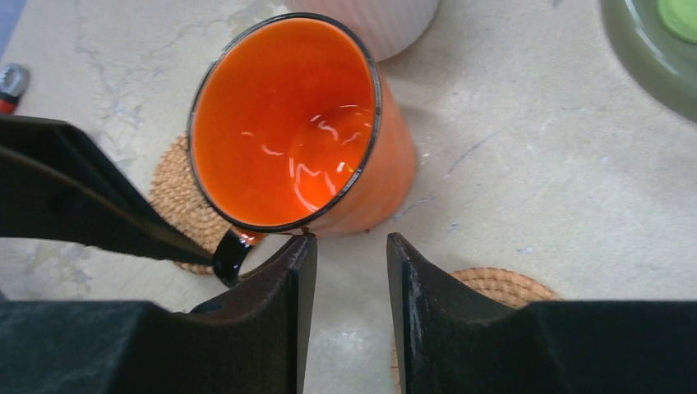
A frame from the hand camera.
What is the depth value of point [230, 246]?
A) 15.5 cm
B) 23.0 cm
A) 15.5 cm
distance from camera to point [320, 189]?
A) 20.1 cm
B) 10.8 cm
A) 20.1 cm
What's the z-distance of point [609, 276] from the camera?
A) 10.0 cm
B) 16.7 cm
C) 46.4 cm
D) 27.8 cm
B) 16.7 cm
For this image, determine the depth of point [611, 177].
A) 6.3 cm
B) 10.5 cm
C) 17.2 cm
C) 17.2 cm
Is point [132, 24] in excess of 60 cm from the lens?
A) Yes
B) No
B) No
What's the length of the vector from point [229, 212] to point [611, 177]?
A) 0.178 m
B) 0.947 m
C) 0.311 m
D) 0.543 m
A) 0.178 m
